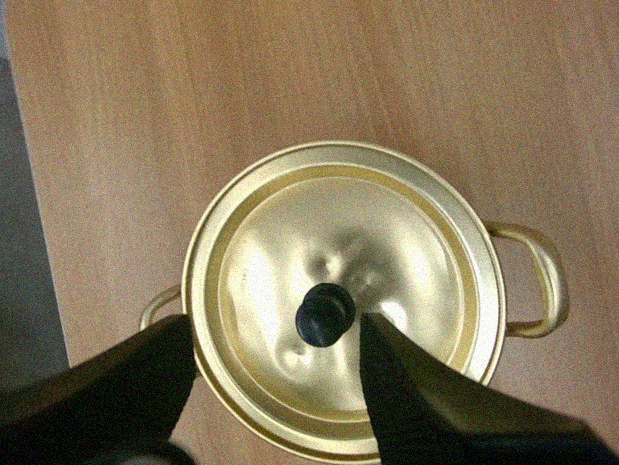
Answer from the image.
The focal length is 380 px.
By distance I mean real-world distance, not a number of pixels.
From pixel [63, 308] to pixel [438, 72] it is 37.1 cm.
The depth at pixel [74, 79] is 32.4 cm.
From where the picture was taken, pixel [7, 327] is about 138.2 cm away.
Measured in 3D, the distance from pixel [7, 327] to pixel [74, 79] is 149.4 cm.
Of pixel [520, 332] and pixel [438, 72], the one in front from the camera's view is pixel [520, 332].
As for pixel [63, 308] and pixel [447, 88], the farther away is pixel [63, 308].
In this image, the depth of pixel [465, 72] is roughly 24.9 cm.
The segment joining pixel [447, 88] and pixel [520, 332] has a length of 16.3 cm.
